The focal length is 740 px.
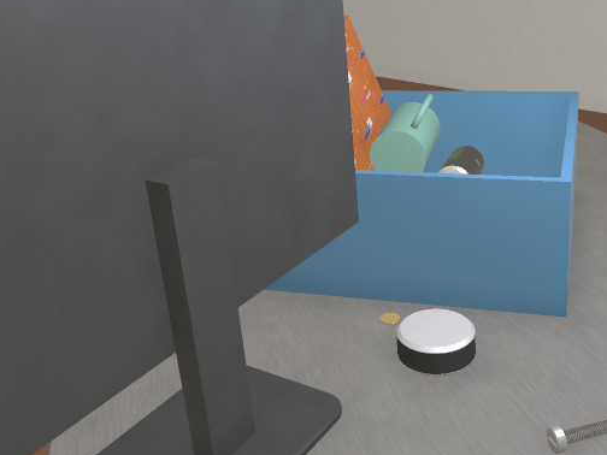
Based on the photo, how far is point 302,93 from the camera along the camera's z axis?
2.384 feet

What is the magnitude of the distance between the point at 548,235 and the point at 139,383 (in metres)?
0.480

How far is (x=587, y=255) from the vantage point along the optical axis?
3.219 feet

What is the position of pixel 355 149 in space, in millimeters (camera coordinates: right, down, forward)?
(76, -113, 1065)

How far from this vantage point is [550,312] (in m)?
0.854

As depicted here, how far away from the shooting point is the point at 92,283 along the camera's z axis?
0.559m

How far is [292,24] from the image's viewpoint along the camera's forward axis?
0.694m

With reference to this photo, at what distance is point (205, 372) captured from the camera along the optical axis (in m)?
0.639

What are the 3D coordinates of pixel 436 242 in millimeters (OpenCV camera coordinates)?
(159, 18, 870)

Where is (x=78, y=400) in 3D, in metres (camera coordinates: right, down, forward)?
(-0.165, 0.127, 0.569)

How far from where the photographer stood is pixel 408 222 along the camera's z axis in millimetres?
872

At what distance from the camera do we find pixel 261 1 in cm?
65.4

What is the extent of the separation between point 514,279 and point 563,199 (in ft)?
0.384

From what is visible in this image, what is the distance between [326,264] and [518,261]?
0.239m

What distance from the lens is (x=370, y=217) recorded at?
888 mm
